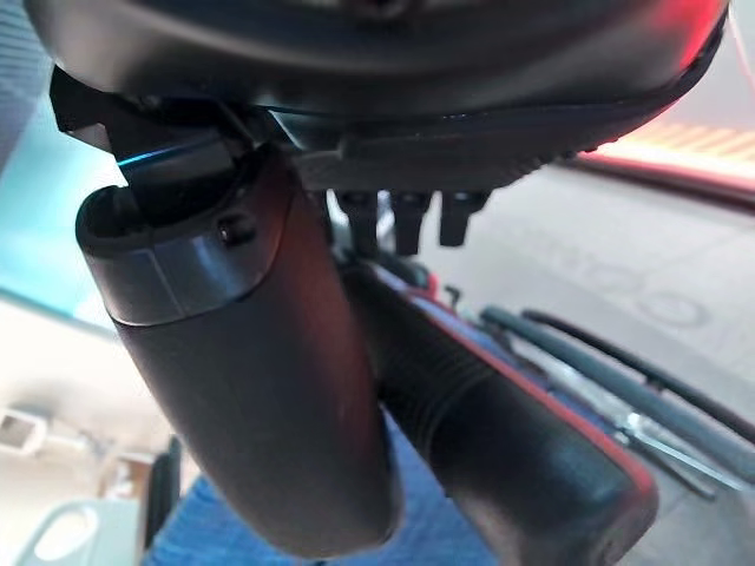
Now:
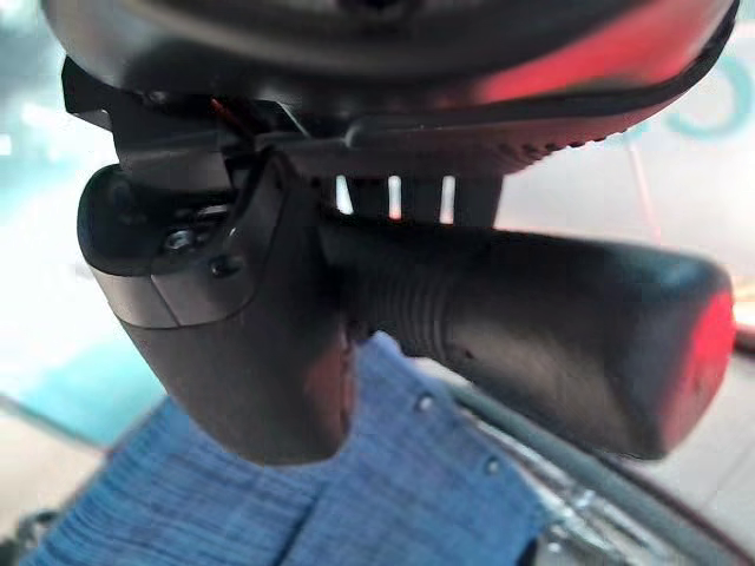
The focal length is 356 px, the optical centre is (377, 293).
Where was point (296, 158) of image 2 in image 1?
on the gripper
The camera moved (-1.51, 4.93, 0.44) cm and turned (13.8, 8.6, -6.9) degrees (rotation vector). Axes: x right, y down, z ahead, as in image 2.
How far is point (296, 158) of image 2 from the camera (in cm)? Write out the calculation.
Match in image 1: it moves with the camera, so can't triangulate
Depth ≈ 6.3 cm
